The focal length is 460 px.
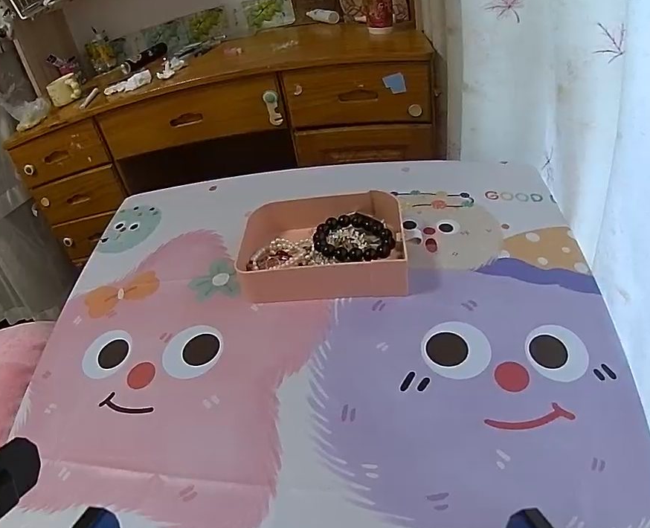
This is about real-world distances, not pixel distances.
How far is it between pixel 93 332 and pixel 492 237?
49.3 centimetres

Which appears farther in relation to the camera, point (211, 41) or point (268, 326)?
point (211, 41)

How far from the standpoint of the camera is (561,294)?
442 millimetres

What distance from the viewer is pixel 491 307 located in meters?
0.441

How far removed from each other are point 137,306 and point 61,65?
124.2 centimetres

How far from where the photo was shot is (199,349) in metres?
0.450

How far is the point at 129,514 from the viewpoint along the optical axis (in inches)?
12.60

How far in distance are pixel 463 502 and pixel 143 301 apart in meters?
0.420

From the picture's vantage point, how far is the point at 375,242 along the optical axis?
0.504 m

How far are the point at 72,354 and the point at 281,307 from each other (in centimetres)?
26.0

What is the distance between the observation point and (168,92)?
3.300 feet

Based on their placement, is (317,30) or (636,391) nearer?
(636,391)

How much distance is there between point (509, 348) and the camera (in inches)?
15.73

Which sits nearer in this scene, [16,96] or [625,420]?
[625,420]

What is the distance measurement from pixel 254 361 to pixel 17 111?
1.222 meters

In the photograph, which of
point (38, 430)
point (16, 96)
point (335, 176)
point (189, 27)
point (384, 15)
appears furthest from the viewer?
point (189, 27)

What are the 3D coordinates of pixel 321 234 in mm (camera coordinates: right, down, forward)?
(-4, -33, 508)

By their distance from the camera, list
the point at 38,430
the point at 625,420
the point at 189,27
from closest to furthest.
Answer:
the point at 625,420, the point at 38,430, the point at 189,27

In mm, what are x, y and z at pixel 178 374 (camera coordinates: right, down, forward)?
(-147, 107, 429)

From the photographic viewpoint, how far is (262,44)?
1159mm

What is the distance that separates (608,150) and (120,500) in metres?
0.587

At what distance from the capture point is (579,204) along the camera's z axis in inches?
19.39

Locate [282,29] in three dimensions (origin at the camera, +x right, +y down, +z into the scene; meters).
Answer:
(-0.124, -0.751, 1.296)
